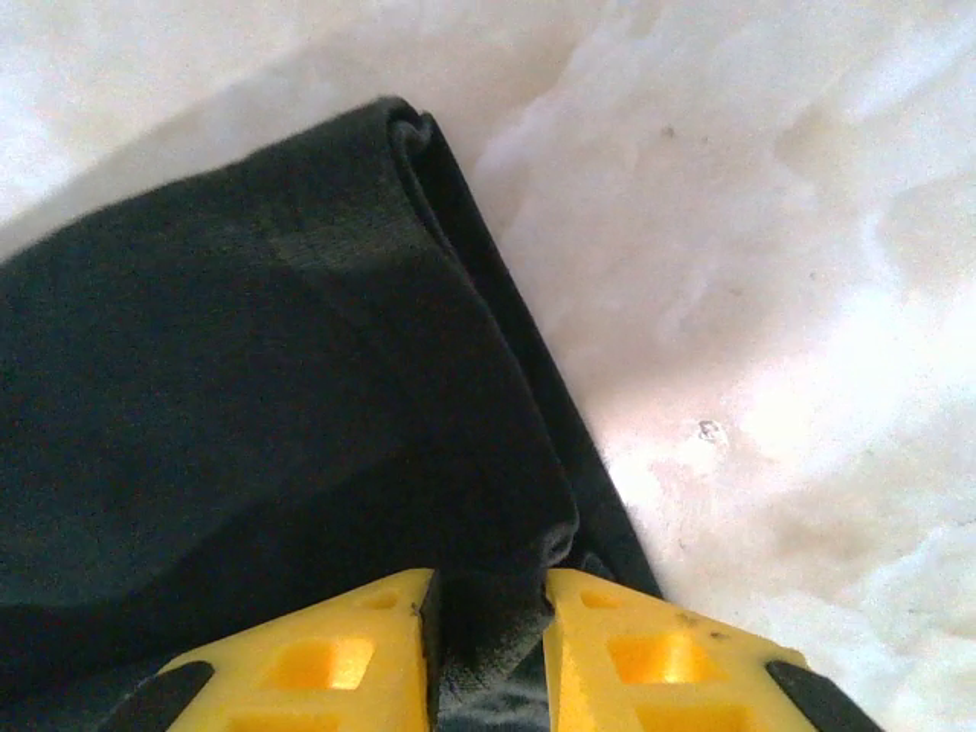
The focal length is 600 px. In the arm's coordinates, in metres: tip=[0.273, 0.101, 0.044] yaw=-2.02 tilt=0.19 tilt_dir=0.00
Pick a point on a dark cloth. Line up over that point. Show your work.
Dark cloth: at (282, 395)
Going straight down, the gripper lands at: (492, 599)
Gap right in the image: about -0.046 m
Gap up in the image: about 0.021 m
Image right, in the arm's axes = (cos(yaw), sin(yaw)) = (cos(-2.02), sin(-2.02)) = (-0.434, -0.901)
Image up, in the arm's axes = (-sin(yaw), cos(yaw)) = (0.901, -0.434)
Move = gap right * image right + gap up * image up = -0.046 * (-0.434, -0.901) + 0.021 * (0.901, -0.434) = (0.039, 0.032) m
New position = tip + move = (0.273, 0.101) + (0.039, 0.032) = (0.312, 0.133) m
Length of the move = sqrt(0.039^2 + 0.032^2) = 0.050 m
Lined up to begin with (within 0.02 m)? 0.050 >= 0.02, so no
